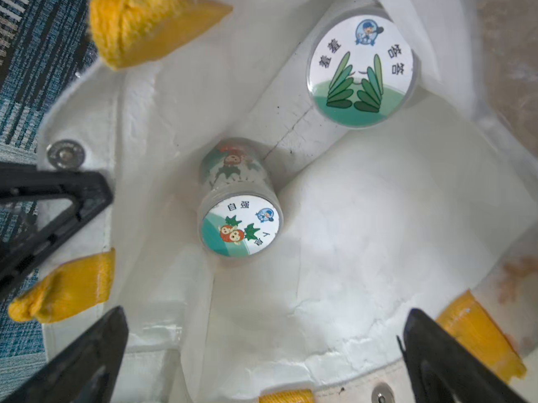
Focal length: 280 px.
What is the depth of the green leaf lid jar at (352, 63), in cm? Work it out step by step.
Real span ≈ 7.7 cm
Edges: (324, 31), (395, 111)
Span in the image = √((395 - 324)² + (111 - 31)²) = 107 px
Distance = focal length · real span / span in the image = 280 · 7.7 / 107 = 20.1 cm
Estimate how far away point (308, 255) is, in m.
0.28
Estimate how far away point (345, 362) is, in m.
0.22
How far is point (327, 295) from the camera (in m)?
0.25
